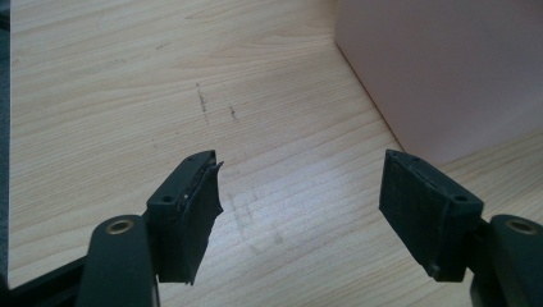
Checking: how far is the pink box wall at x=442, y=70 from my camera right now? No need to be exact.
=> ~15 cm
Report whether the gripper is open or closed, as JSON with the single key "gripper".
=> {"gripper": "open"}
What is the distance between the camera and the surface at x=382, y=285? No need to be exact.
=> ~16 cm
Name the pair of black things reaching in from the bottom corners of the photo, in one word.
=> Gripper
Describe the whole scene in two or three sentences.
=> A light wood-grain surface with a few dark scuff marks fills most of the view. Two black gripper fingers reach in from the lower left and lower right, with nothing held between them. A plain, pale pinkish object with flat sides stands at the upper right.
